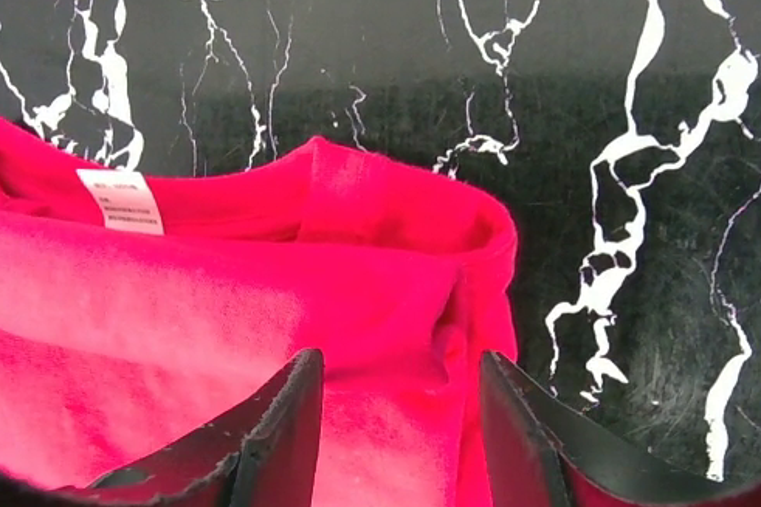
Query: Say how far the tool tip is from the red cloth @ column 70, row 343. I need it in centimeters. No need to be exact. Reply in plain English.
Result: 12cm in a straight line.
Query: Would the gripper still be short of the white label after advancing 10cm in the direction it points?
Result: No
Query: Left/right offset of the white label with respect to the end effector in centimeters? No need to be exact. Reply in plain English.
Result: About 10cm to the left, I think.
